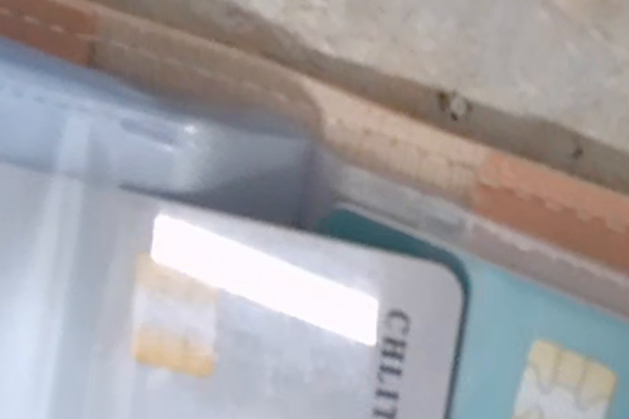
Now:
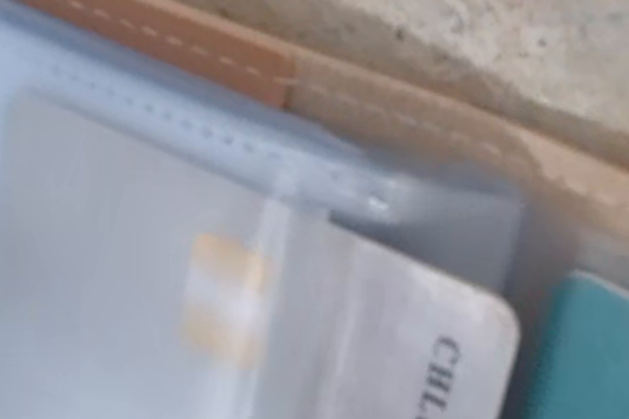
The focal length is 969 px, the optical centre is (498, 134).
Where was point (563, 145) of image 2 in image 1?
[343, 91]
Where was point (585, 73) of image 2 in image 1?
[360, 22]
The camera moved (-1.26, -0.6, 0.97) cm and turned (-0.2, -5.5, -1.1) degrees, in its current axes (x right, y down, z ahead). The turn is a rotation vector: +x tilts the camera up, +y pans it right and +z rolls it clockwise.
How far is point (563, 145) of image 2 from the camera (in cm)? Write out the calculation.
Match in image 1: (343, 91)
Lens distortion: small
Without the rotation = (343, 91) rotated by (0.2, 5.5, 1.1) degrees = (438, 86)
Shift in x = 438 - 563 = -125 px
Pixels from centre = 438 - 498 = -60 px
Depth = (focal length × move right - pixels from centre × move ahead) / shift = (969 × (-1.26) - (-60) × 0.97) / (-125) = (-1220.94 - (-58.2)) / (-125) = -1162.74 / (-125) = 9.3 cm
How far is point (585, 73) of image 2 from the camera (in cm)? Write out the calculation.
Match in image 1: (360, 22)
Lens distortion: small, but non-square pixels can throw off triangulation
Estimated depth ≈ 9.2 cm
